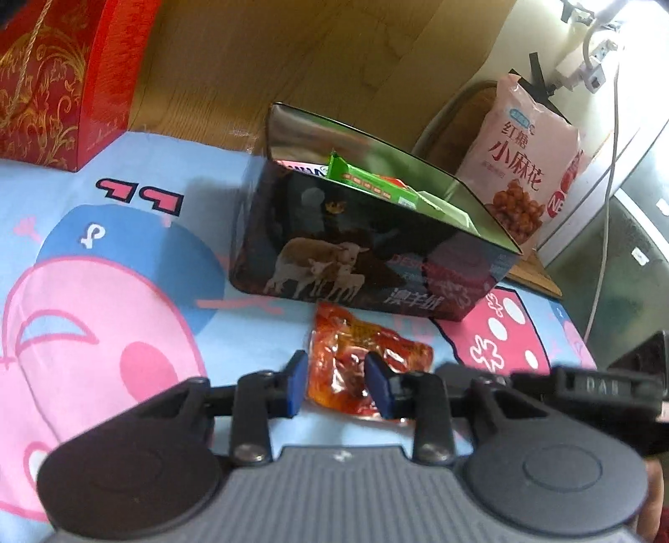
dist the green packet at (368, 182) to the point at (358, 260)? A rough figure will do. The 3D distance between the green packet at (368, 182) and the point at (358, 260) comes to 5 cm.
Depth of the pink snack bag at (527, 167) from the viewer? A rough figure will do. In this image, the depth of the pink snack bag at (527, 167) is roughly 34 cm.
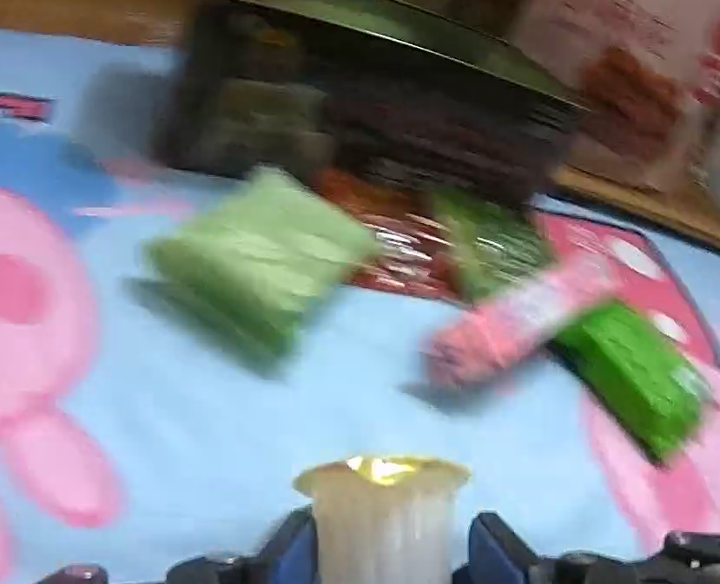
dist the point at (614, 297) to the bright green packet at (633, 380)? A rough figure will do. The 3D distance between the point at (614, 297) and the bright green packet at (633, 380) comes to 6 cm.
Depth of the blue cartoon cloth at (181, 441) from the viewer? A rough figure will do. In this image, the depth of the blue cartoon cloth at (181, 441) is roughly 17 cm.
